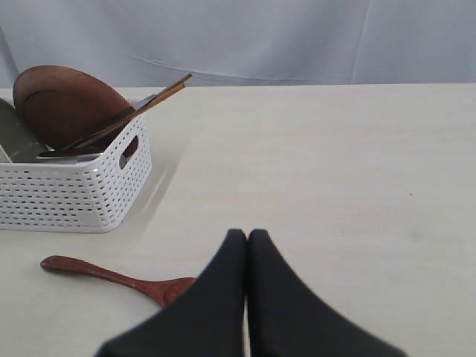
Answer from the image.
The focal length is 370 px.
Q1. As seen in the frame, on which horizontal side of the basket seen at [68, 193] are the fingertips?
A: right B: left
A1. A

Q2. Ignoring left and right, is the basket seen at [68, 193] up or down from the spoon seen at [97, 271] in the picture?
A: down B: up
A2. B

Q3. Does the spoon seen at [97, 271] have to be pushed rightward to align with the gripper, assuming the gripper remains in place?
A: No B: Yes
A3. B

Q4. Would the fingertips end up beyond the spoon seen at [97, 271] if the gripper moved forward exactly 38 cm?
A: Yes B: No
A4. A

